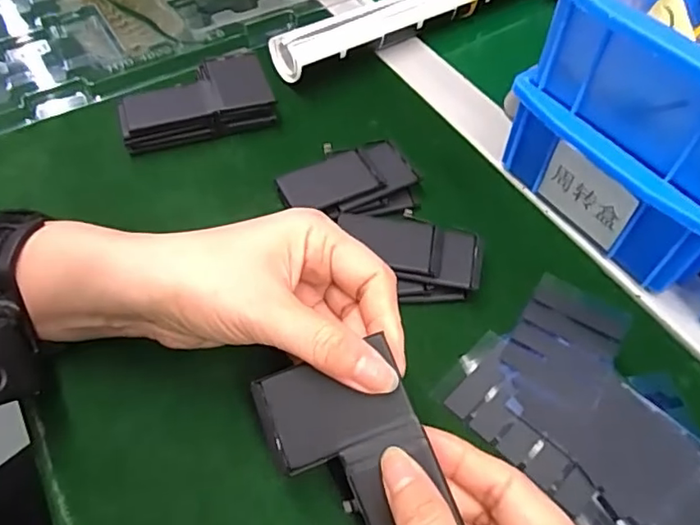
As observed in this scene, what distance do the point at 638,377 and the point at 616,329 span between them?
2.8 cm

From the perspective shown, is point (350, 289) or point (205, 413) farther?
point (205, 413)

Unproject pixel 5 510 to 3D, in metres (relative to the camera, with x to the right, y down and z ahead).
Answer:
(-0.301, 0.216, 0.489)

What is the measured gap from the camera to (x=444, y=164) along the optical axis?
37.2 cm

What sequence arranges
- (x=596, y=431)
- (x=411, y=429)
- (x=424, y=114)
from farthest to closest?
(x=424, y=114)
(x=596, y=431)
(x=411, y=429)

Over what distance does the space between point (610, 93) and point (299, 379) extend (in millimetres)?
202

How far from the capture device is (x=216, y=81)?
37.6 centimetres

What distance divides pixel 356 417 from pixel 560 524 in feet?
0.26

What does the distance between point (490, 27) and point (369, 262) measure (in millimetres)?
341

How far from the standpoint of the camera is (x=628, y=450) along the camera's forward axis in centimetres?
26.4

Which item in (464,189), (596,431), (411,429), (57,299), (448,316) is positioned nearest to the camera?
(411,429)

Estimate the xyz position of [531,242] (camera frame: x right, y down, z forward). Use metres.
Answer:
(0.106, -0.012, 0.338)

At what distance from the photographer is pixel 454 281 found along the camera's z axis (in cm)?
30.2

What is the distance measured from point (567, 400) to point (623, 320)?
0.207ft

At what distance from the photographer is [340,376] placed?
0.711ft

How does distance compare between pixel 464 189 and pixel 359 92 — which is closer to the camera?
pixel 464 189

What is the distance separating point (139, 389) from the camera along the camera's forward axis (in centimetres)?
27.7

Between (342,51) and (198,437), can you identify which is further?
(342,51)

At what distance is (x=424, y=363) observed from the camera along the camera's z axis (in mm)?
288

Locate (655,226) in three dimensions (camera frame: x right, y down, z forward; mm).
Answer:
(151, -18, 290)

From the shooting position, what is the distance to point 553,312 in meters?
0.31

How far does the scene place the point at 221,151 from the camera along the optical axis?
1.228 feet

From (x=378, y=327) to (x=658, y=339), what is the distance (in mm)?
165
